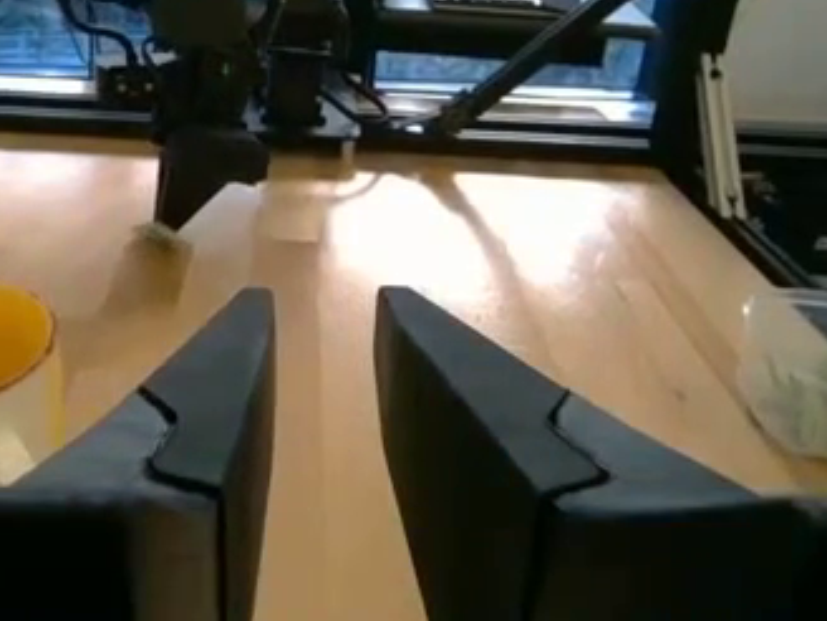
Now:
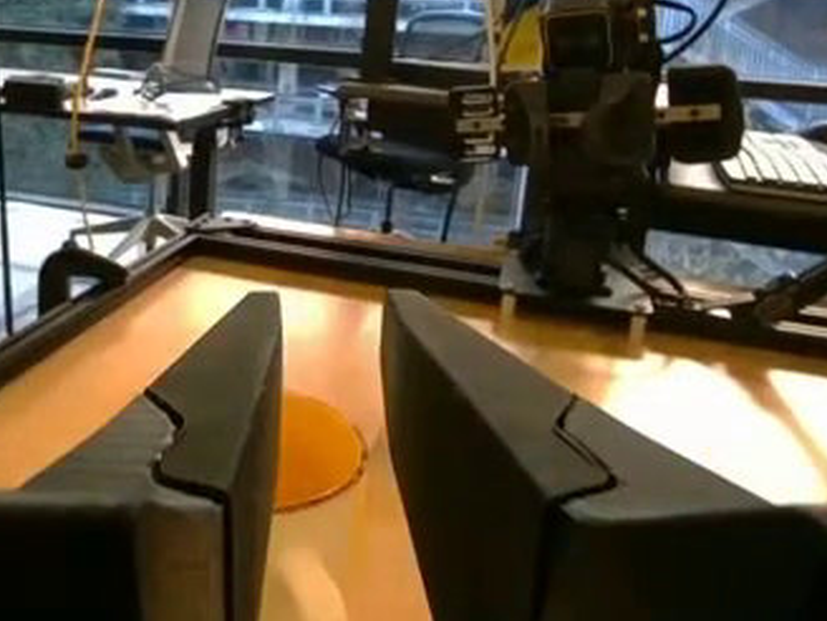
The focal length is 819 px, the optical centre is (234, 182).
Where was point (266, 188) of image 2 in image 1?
[34, 25]
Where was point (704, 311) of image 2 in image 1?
[402, 129]
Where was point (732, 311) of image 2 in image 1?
[423, 126]
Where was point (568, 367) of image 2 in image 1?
[297, 195]
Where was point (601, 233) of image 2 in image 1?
[313, 68]
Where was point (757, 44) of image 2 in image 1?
out of view
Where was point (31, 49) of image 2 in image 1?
out of view
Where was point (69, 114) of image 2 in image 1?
out of view
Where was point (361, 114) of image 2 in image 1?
out of view
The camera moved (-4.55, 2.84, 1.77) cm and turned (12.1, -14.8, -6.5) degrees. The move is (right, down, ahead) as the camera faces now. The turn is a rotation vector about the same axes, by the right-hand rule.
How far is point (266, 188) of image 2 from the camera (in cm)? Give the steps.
Match in image 1: (34, 25)
Lens distortion: small
Corrected for the turn = (34, 25) rotated by (-12.1, 14.8, 6.5) degrees = (260, 193)
Parallax in x = 260 − 266 = -6 px, too small to triangulate
Estimated depth ≈ 335.8 cm
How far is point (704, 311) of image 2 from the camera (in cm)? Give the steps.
Match in image 1: (402, 129)
Lens distortion: small
Corrected for the turn = (402, 129) rotated by (-12.1, 14.8, 6.5) degrees = (640, 341)
Parallax in x = 640 − 704 = -64 px
Pixels from centre = 640 − 234 = 406 px
Depth = (focal length × move right − pixels from centre × move ahead) / parallax = (819 × (-4.55) − 406 × 1.77) / (-64) = (-3726.45 − 718.62) / (-64) = -4445.07 / (-64) = 69.5 cm
